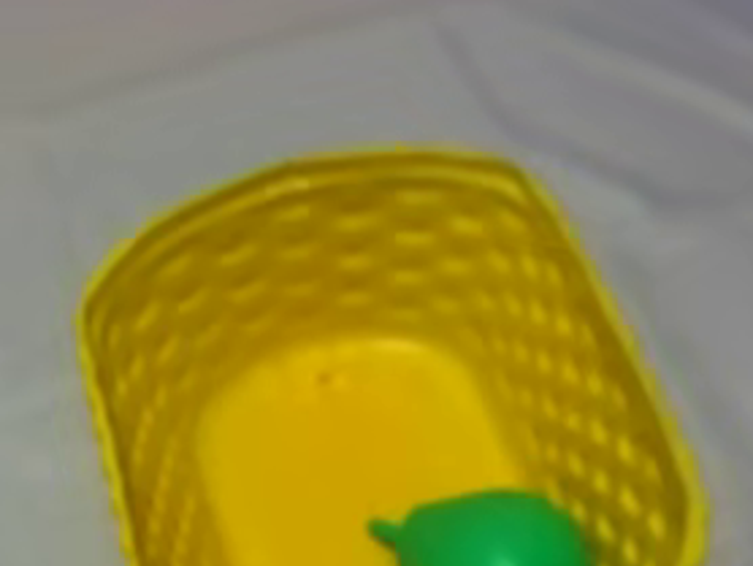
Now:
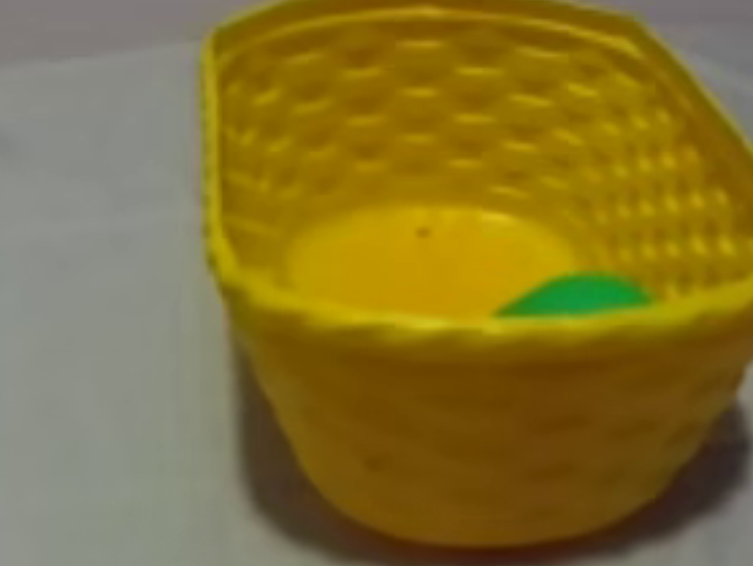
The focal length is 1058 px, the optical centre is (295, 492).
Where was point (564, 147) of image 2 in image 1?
[456, 276]
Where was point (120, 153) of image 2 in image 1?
[2, 301]
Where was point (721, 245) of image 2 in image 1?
[621, 442]
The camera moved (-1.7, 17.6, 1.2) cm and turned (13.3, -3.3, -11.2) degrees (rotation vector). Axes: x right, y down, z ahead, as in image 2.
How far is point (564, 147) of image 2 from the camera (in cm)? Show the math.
In image 1: (456, 276)
Lens distortion: too large to triangulate
Estimated depth ≈ 42.6 cm
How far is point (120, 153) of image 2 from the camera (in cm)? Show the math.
In image 1: (2, 301)
Lens distortion: too large to triangulate
Estimated depth ≈ 52.1 cm
